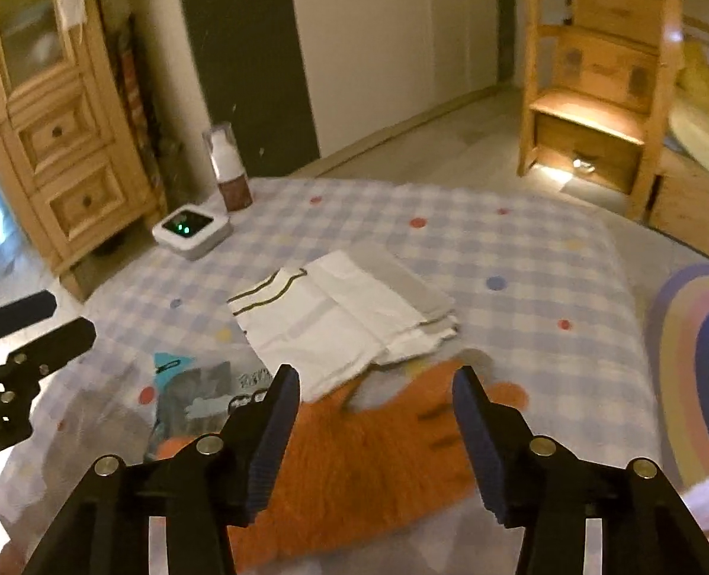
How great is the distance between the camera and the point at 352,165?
1.377 meters

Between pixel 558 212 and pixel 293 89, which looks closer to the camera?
pixel 558 212

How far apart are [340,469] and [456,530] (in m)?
0.063

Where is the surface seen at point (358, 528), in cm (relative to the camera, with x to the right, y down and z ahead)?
(0.0, 10.6, 13.5)

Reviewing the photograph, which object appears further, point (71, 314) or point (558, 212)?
point (71, 314)

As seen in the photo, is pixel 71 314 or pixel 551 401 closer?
pixel 551 401

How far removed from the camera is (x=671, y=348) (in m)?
0.592

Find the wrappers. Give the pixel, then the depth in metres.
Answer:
(205, 386), 0.200 metres

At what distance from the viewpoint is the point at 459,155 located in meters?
1.348

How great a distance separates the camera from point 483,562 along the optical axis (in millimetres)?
123

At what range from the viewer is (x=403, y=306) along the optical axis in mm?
231

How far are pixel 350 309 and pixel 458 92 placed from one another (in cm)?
195.5

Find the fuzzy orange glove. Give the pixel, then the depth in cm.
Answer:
[371, 463], 15.4 cm

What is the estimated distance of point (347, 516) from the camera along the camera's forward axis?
0.138 metres

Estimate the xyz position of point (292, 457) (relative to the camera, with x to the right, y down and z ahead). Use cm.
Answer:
(-3.0, 7.9, 15.6)

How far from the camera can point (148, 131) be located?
3.733 feet

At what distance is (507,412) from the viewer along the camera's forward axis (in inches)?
3.44

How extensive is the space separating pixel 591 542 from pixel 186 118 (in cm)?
132.3

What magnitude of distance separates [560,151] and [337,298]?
4.238 ft
